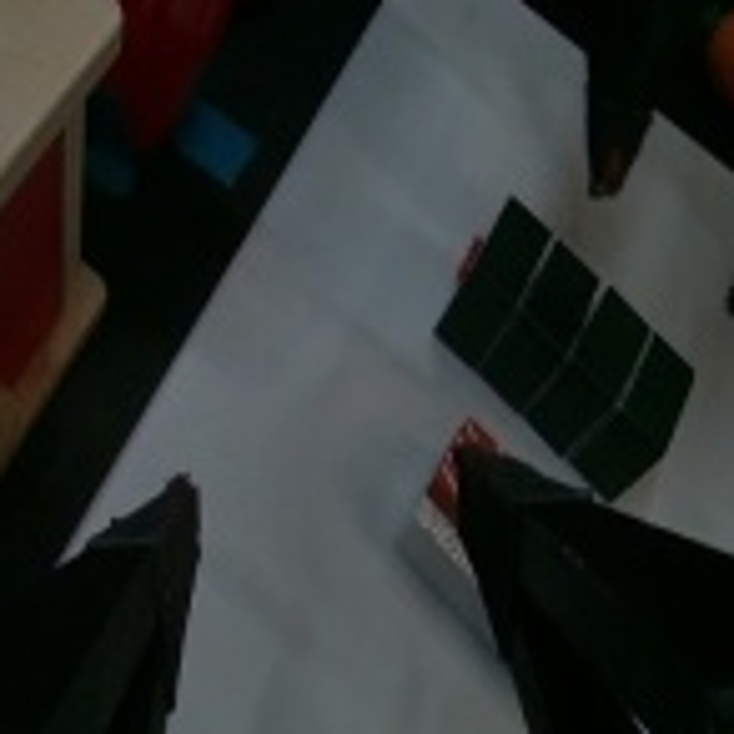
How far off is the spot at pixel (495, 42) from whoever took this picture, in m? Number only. 0.388
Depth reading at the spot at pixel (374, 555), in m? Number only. 0.272
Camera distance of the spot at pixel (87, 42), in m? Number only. 0.186
